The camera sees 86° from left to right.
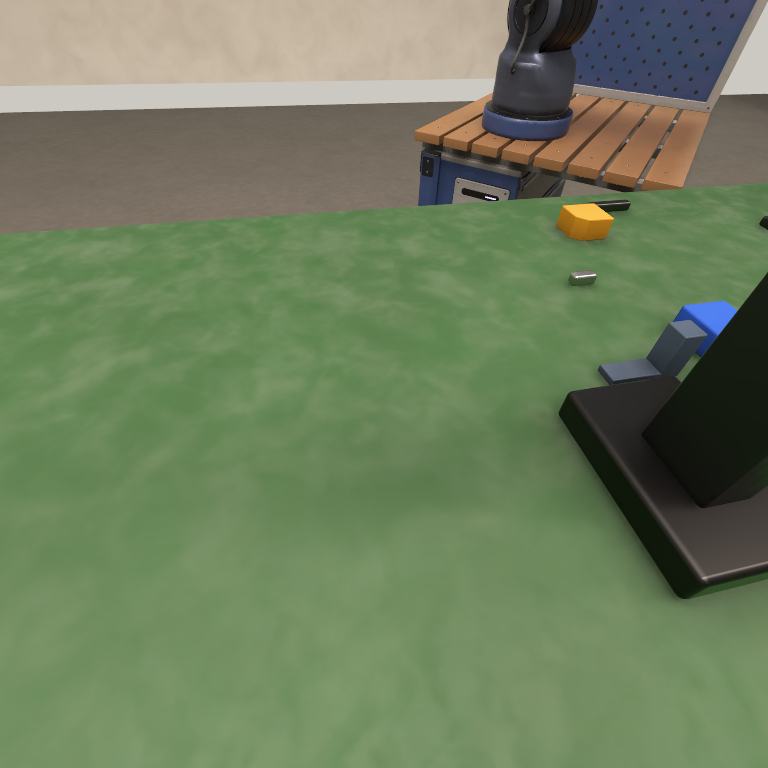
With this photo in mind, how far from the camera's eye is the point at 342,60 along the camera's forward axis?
5.158 m

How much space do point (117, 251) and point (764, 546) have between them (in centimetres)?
67.3

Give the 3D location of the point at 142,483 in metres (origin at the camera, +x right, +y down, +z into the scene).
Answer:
(-0.172, 0.071, 0.292)

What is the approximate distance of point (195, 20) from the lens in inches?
182.29

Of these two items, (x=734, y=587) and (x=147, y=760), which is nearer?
(x=147, y=760)

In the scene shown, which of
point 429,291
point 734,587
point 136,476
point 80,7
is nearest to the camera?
point 734,587

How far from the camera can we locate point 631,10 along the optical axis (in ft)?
3.459

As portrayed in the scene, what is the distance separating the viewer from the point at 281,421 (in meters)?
0.334

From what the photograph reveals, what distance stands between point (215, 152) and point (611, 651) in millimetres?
3952

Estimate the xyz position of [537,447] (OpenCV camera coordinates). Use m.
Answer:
(0.120, 0.050, 0.322)

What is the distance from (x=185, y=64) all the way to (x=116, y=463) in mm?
6357

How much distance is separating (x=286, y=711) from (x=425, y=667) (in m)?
0.073

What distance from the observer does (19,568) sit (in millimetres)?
250

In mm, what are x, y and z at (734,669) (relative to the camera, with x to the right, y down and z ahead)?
(190, 155, 223)

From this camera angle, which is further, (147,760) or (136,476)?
(136,476)

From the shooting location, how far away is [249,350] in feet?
1.288

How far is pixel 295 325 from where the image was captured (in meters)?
0.421

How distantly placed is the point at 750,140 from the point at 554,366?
530.7 cm

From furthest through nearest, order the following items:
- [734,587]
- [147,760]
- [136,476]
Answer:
[136,476] → [734,587] → [147,760]

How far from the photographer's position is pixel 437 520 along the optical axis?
0.278 metres

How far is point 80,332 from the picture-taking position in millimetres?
405

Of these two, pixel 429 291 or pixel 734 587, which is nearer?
pixel 734 587

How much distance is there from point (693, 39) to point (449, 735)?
151.5 cm
